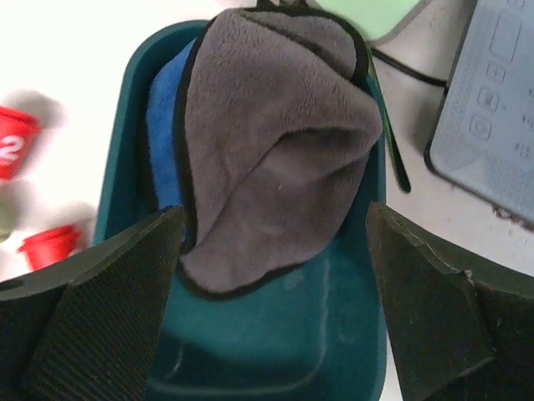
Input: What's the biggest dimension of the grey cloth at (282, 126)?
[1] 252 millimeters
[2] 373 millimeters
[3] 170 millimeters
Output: [3]
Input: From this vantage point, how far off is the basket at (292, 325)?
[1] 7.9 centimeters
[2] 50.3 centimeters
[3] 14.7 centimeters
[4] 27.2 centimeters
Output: [4]
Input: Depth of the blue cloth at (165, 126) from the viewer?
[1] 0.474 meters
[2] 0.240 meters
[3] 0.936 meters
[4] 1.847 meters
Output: [2]
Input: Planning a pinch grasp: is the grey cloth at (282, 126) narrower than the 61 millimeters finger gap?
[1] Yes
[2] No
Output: [2]
